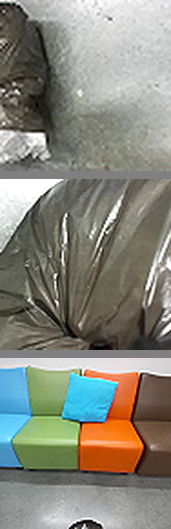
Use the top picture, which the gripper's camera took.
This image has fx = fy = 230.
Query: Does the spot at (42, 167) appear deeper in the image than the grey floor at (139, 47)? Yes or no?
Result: Yes.
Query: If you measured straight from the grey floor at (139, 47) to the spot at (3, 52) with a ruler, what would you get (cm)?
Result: 26.4 centimetres.
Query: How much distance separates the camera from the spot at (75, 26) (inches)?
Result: 20.9 inches.
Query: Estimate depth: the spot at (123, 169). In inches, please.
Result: 20.0 inches.
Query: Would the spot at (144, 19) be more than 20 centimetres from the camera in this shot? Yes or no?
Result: Yes.
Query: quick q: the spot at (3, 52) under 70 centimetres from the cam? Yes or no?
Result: Yes.
